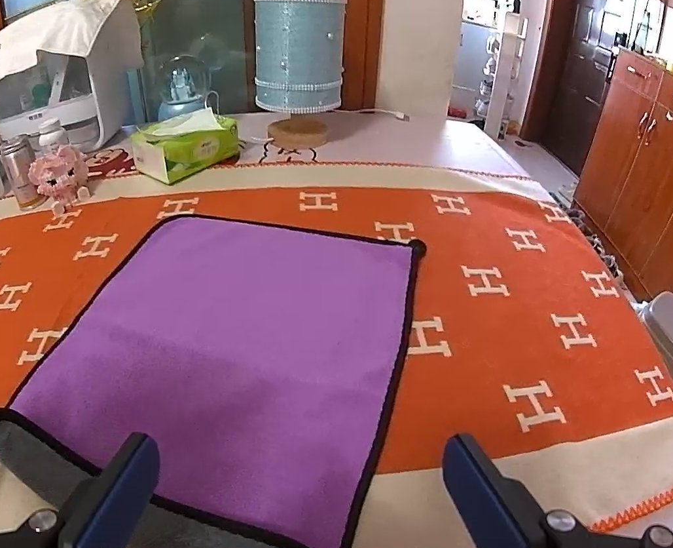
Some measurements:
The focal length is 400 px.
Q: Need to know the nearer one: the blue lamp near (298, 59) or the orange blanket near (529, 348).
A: The nearer one is the orange blanket.
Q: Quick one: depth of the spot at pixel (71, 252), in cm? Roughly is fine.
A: I'd say 39cm.
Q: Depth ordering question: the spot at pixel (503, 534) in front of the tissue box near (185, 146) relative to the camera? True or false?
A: true
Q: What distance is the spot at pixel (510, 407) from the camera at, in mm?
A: Its depth is about 285mm.
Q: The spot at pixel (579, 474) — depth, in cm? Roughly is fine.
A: Somewhere near 24cm.
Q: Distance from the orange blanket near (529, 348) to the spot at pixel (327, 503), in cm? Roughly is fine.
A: The distance is about 23cm.
